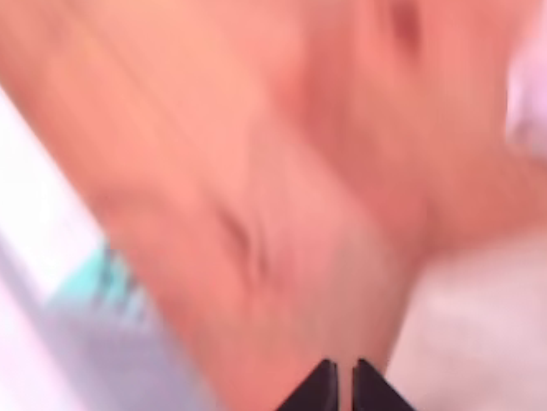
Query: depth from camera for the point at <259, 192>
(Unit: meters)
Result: About 0.280 meters from the camera.
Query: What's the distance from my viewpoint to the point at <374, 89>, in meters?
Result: The depth is 0.264 meters.
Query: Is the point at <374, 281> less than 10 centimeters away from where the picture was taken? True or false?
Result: false
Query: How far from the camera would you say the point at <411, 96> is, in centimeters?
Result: Roughly 25.9 centimeters.
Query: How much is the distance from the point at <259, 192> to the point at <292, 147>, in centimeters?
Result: It's about 2.1 centimeters.
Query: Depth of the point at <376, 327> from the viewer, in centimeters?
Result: The depth is 25.7 centimeters.
